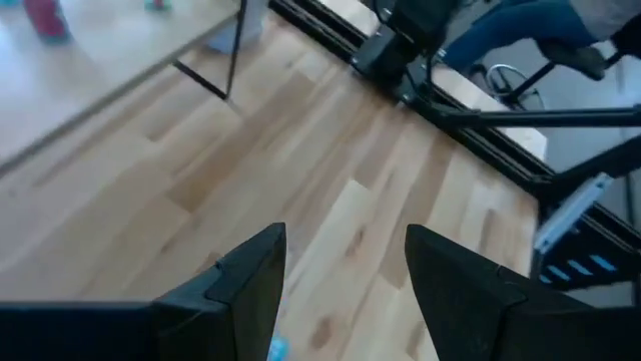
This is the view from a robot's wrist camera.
Q: Is the small bottle @ <50, 28> still farther away than 30 cm along the line the tool tip is pointing?
A: No
Q: What left/right and up/down correction puts the small bottle @ <50, 28> dead ahead of the jaws, in centimetres?
A: About 21.2 cm to the left and 8.2 cm up.
